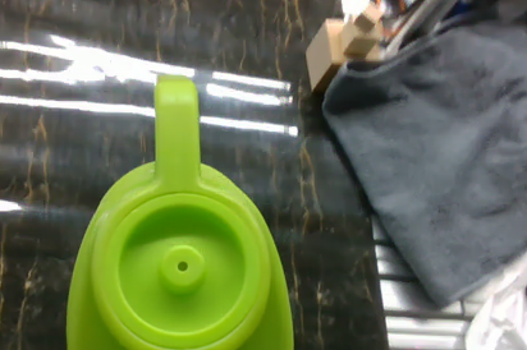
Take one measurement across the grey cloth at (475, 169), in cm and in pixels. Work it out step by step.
True size ≈ 26.5 cm
Edge pixels: (410, 45), (520, 253)
Size in pixels = √((520 − 410)² + (253 − 45)²) = 235 px
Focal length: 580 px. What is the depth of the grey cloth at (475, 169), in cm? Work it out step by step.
Depth = focal length × true size / size in pixels = 580 × 26.5 / 235 = 65.4 cm
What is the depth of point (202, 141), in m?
0.619
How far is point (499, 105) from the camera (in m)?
0.677
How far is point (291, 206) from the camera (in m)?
0.616
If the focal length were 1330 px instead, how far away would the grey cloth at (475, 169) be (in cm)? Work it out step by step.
Depth = focal length × true size / size in pixels = 1330 × 26.5 / 235 = 150.0 cm
